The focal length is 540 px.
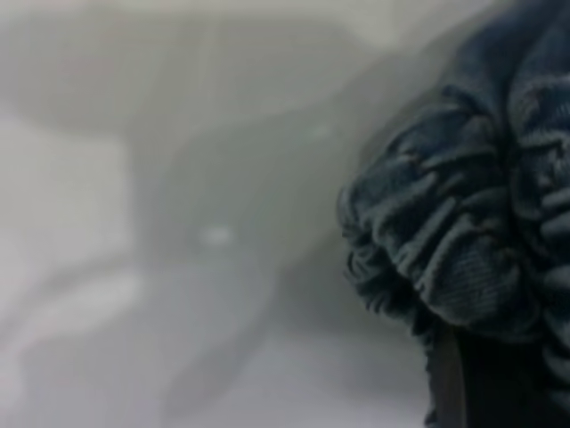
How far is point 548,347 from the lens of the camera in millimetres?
105

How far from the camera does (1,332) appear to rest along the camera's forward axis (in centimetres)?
13.8

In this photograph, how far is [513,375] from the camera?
0.324 ft

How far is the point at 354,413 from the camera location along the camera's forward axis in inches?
5.87

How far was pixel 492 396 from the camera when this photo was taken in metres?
0.09

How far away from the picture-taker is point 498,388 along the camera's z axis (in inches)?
3.65

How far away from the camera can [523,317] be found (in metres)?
0.11

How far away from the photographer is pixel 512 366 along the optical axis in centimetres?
10.2
